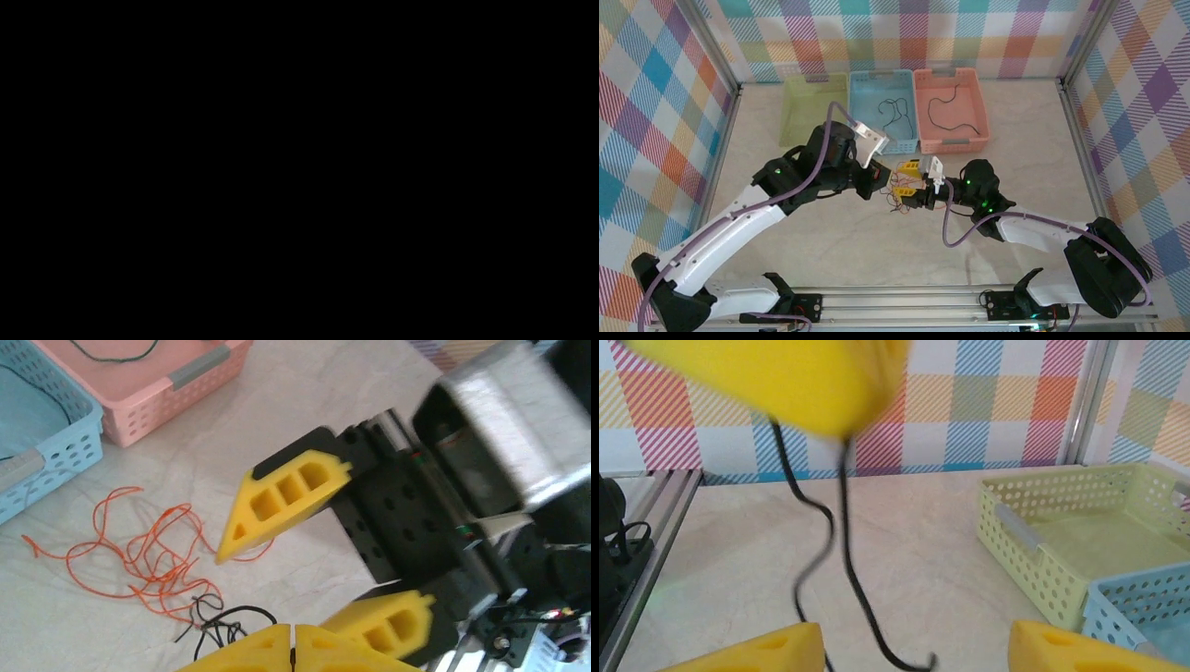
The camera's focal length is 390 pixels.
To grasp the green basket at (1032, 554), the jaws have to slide right.
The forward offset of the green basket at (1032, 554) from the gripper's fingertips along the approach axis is 25.9 centimeters.
